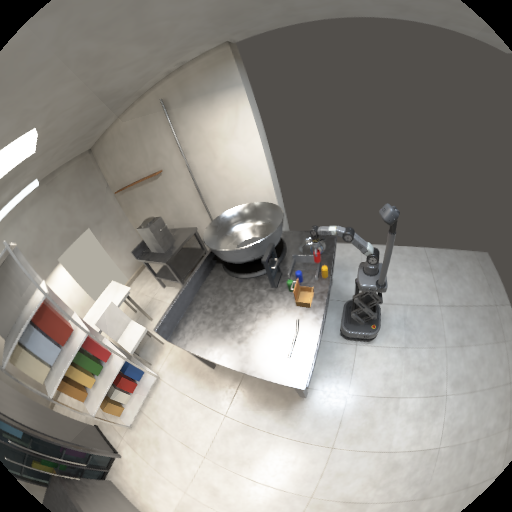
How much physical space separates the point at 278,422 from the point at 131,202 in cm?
453.5

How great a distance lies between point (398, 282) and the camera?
2281mm

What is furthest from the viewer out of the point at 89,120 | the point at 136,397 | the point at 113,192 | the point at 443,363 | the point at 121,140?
the point at 113,192

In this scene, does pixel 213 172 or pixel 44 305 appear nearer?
pixel 44 305

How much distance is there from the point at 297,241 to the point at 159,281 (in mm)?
2766

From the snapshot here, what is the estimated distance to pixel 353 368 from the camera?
1.72 metres

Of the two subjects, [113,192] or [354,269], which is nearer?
[354,269]

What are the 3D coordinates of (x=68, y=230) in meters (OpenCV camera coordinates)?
(-3.791, -0.516, 2.692)

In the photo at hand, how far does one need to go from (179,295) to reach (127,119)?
2860mm

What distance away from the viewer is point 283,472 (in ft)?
3.45

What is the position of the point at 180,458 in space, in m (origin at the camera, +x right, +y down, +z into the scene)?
(-0.858, 2.301, 1.269)

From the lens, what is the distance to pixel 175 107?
6.077 ft

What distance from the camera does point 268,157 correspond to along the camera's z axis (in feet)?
6.91

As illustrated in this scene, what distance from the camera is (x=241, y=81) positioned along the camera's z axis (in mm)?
1462

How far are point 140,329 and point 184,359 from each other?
0.75 metres

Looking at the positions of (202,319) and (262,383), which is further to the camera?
(262,383)

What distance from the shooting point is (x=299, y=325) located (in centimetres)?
143.2

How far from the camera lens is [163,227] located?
2847 millimetres

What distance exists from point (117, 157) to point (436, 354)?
5.72 meters

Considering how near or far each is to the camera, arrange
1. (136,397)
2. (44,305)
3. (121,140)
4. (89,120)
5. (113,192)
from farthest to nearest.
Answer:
1. (113,192)
2. (121,140)
3. (136,397)
4. (89,120)
5. (44,305)

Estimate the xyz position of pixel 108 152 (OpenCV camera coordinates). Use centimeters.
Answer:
(-288.8, -202.6, 273.1)

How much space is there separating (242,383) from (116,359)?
1.58 metres

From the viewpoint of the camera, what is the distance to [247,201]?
2.56 metres
